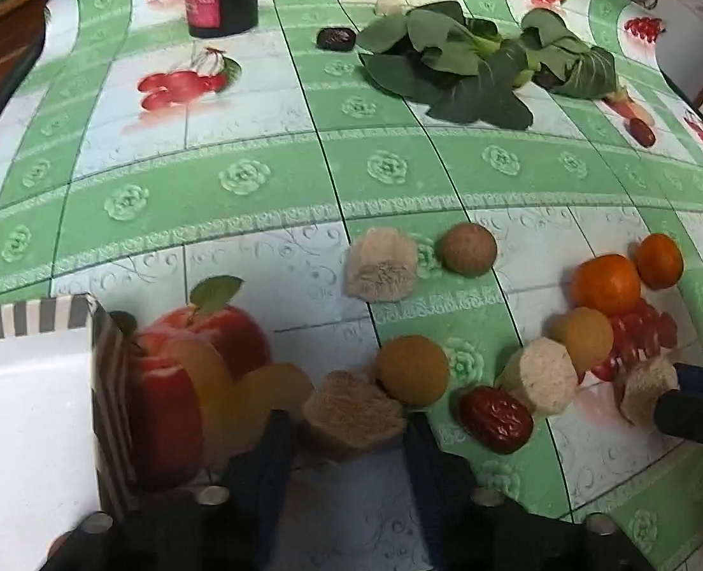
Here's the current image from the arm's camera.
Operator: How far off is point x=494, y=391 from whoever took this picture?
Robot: Approx. 4.8 in
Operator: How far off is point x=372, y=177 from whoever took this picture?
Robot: Approx. 7.2 in
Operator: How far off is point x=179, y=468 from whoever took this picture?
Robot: Approx. 4.4 in
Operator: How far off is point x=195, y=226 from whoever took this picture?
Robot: Approx. 6.3 in
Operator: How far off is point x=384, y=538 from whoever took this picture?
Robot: Approx. 4.3 in
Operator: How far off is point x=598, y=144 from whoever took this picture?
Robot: Approx. 9.3 in
